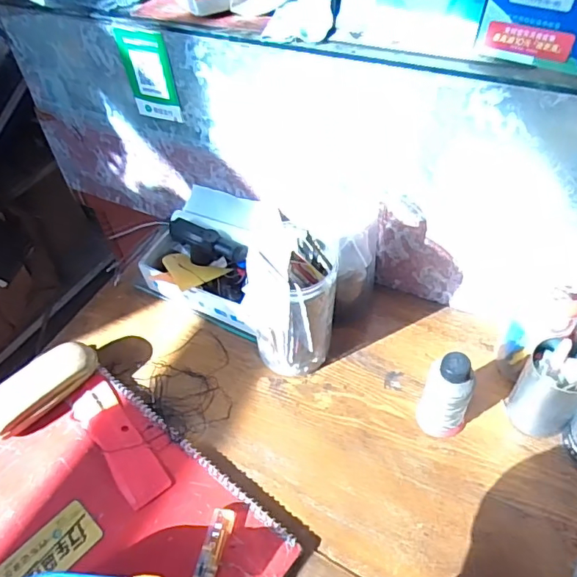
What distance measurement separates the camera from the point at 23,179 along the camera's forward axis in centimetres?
140.8

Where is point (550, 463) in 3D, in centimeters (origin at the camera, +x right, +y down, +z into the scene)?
(29.3, 19.6, 57.5)

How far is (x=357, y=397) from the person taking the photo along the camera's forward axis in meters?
0.647

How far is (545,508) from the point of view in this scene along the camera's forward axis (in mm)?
545

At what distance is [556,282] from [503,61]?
0.265 meters

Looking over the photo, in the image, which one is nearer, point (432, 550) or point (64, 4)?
point (432, 550)

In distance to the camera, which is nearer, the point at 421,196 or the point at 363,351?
the point at 421,196

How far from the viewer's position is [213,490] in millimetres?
570

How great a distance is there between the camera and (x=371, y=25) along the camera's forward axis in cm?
56.4

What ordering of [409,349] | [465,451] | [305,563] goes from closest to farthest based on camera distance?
1. [305,563]
2. [465,451]
3. [409,349]

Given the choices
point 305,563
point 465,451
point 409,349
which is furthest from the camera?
point 409,349

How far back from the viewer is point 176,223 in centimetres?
74.3

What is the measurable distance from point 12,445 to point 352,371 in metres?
0.429

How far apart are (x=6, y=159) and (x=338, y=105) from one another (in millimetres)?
1158

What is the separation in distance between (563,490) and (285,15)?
0.611 metres

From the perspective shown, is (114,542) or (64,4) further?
(64,4)

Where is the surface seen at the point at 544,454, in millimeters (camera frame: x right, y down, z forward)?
(290, 188, 582)

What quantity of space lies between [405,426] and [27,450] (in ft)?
1.498

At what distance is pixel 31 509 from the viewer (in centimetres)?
56.7

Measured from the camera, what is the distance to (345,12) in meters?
0.573

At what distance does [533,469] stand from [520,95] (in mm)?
399

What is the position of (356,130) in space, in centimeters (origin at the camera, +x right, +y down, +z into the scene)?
(8.0, -18.6, 60.5)

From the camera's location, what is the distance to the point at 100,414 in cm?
63.3
